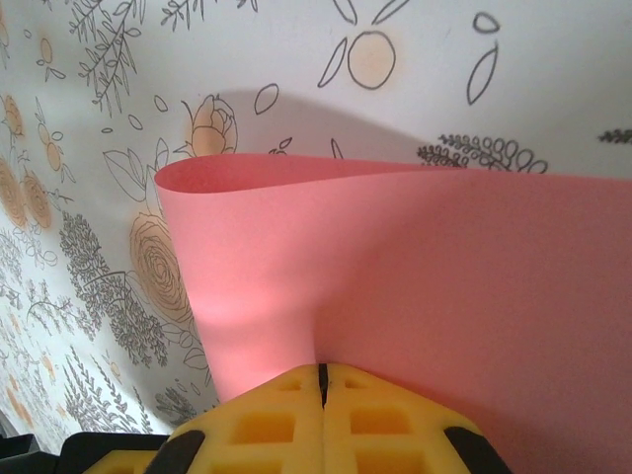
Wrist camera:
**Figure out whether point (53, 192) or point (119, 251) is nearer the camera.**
point (119, 251)

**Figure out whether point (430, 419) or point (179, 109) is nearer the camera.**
point (430, 419)

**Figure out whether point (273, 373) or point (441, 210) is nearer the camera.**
point (441, 210)

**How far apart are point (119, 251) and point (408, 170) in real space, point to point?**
12.2 cm

